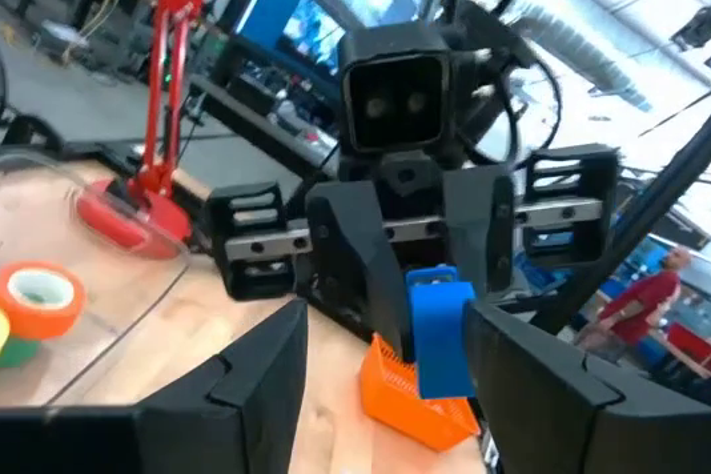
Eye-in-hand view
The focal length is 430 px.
**Once the photo is flipped top to bottom, which side of the frame holds the orange tape roll, right or left?**
left

**Sorting the image centre and the orange tape roll by x descending, which comes first, the centre or the object?**
the centre

